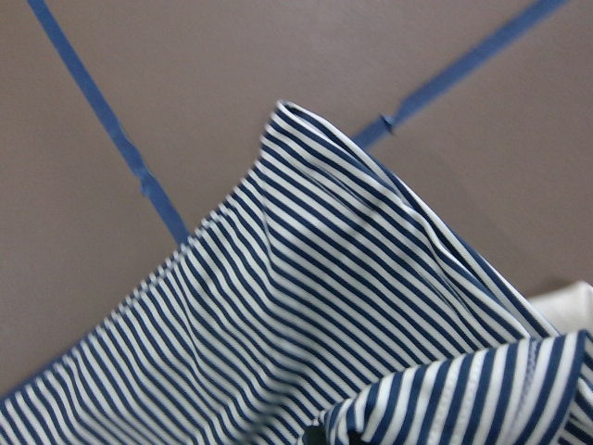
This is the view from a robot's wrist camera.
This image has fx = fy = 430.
How far is the spot at x=566, y=284 from the spot at x=262, y=120? Report lengths in m. Return JSON. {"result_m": 0.171}
depth check: the spot at x=485, y=378 beyond the spot at x=262, y=120? Return JSON. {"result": false}
depth from camera for the spot at x=523, y=196
Report lengths in m. Return JSON. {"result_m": 0.206}
How much distance separates the camera from the spot at x=411, y=222? Report lengths in m. Return JSON. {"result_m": 0.205}
Distance of the spot at x=566, y=284 from the lens? Report lengths in m. Return JSON. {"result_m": 0.198}
please estimate depth for the spot at x=344, y=107
Report lengths in m. Return JSON. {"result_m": 0.227}
What's the range from the camera to the spot at x=300, y=75? Report lengths in m. Return JSON. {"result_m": 0.235}
